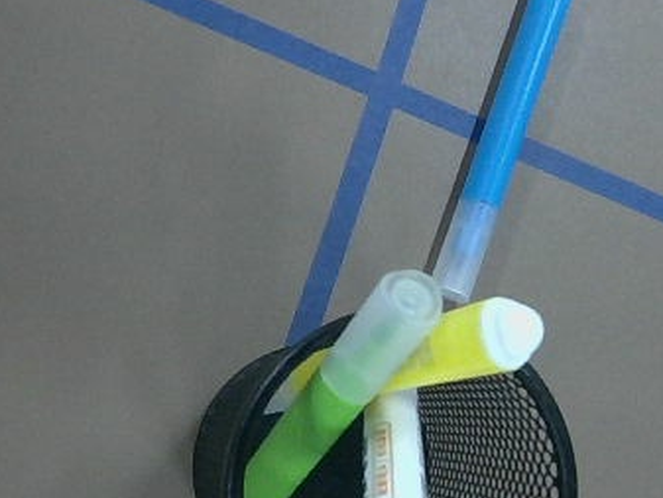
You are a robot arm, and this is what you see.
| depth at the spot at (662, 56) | 0.374 m. |
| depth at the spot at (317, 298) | 0.322 m. |
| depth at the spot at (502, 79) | 0.347 m. |
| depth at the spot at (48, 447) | 0.292 m. |
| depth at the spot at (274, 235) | 0.322 m. |
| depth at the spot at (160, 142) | 0.317 m. |
